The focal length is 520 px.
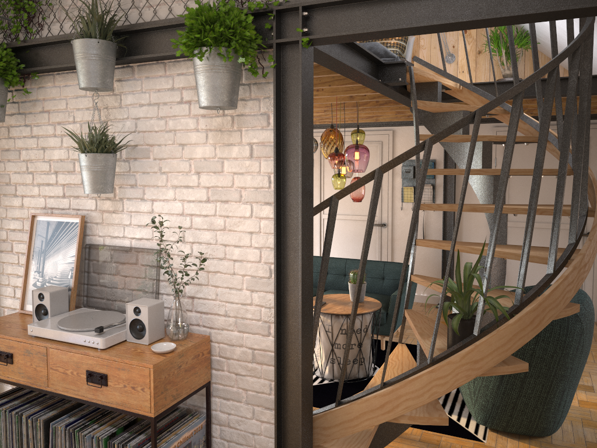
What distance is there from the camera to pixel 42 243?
3.00 m

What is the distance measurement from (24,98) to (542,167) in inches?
114

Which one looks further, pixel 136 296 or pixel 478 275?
pixel 136 296

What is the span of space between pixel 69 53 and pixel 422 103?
7.18 feet

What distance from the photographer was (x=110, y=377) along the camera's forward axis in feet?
7.57

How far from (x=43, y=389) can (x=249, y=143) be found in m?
1.55

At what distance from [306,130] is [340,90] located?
1.94 meters

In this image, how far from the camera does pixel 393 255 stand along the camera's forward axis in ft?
23.1

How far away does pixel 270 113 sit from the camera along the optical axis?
2.41 m

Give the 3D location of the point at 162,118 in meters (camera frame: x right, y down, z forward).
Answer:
(-0.70, -0.43, 2.67)

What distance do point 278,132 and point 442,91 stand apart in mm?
2453

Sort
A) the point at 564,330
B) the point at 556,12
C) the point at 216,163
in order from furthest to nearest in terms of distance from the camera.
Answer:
the point at 564,330 → the point at 216,163 → the point at 556,12

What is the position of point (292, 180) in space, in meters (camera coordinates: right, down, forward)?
(-0.03, -0.10, 2.34)

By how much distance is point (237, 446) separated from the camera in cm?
260

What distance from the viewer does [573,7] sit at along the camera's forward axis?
179 cm

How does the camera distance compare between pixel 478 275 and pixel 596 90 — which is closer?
pixel 478 275

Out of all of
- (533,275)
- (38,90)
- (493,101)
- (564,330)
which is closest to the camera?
(493,101)

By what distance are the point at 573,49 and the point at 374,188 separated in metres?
1.21

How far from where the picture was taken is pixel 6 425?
104 inches

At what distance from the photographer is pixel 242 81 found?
8.08 feet

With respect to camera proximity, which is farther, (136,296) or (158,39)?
(136,296)

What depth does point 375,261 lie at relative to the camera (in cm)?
570

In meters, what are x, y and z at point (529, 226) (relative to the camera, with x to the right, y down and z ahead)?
(1.10, 0.11, 2.46)
